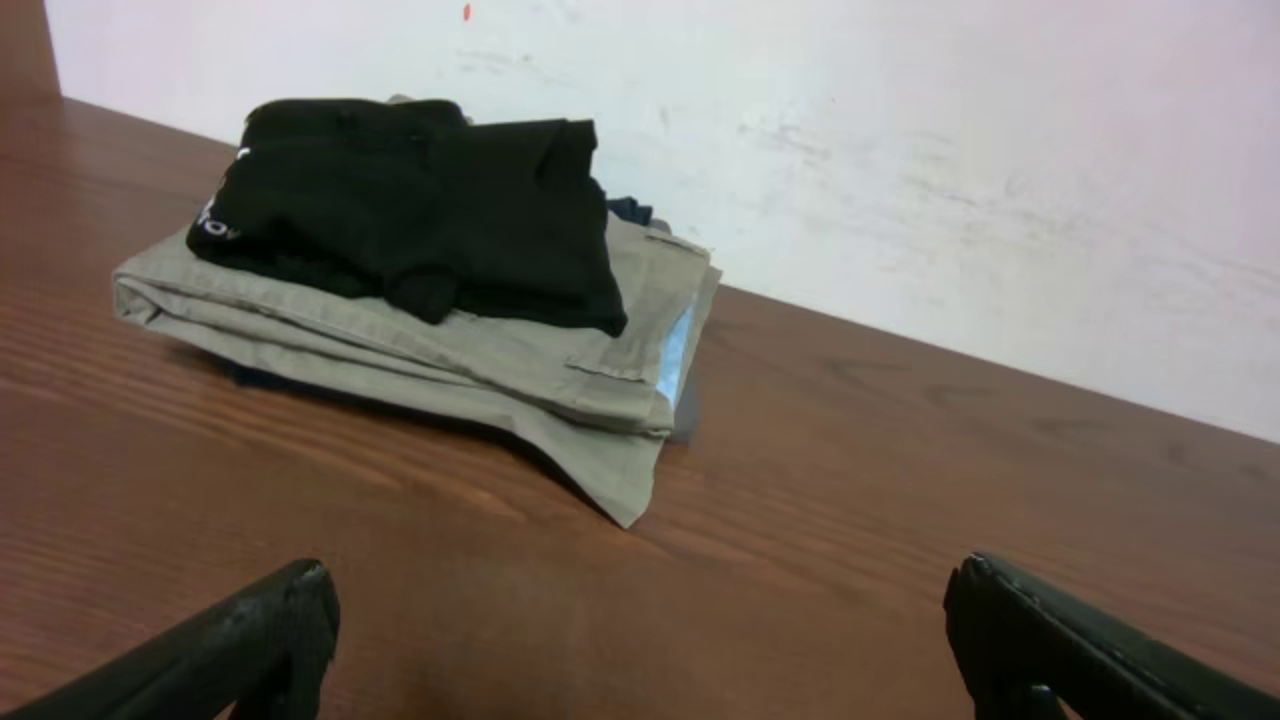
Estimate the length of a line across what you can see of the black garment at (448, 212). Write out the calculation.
Real span ≈ 20.5 cm
Edges: (216, 194), (604, 224)
Apparent span = √((604 − 216)² + (224 − 194)²) = 389 px
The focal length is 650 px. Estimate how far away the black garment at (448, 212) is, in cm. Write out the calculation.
Distance = focal length × real span / apparent span = 650 × 20.5 / 389 = 34.3 cm
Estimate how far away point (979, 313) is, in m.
0.612
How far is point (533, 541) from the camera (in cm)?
30.6
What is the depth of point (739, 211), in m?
0.572
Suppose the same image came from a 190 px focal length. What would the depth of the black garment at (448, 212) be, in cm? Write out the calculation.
Distance = focal length × real span / apparent span = 190 × 20.5 / 389 = 10.0 cm
